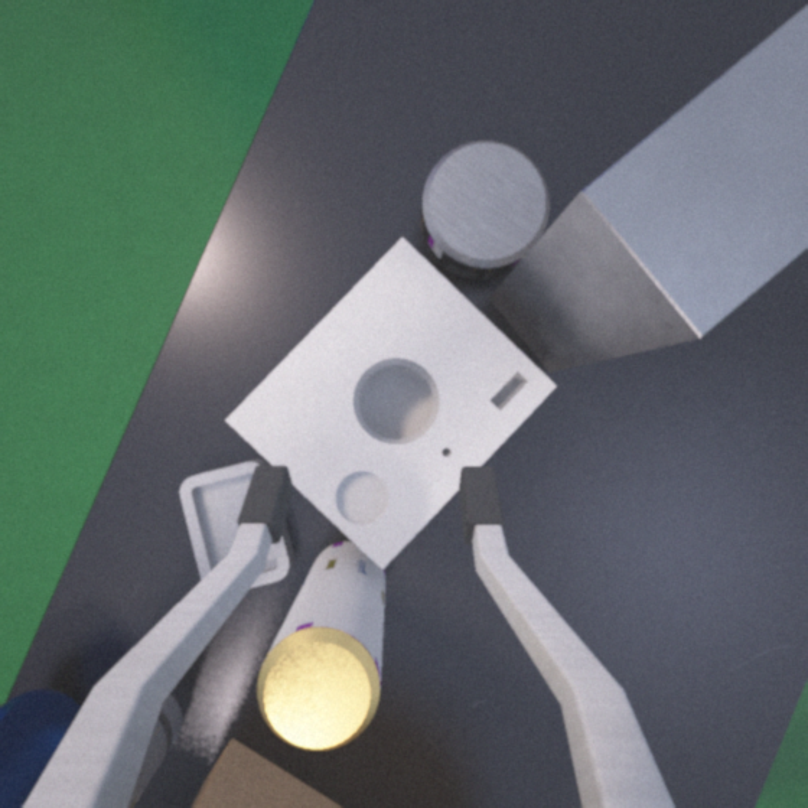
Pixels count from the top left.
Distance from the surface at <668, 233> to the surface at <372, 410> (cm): 20.3
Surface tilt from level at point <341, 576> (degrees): 90
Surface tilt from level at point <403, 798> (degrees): 0
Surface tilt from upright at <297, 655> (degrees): 89
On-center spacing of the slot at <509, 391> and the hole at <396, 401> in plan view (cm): 6.9
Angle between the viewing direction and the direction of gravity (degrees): 1
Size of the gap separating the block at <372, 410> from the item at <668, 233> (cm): 2.0
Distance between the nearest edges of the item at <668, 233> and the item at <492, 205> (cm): 0.5
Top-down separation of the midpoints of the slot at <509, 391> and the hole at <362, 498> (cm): 11.0
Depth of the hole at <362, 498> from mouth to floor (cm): 0.7
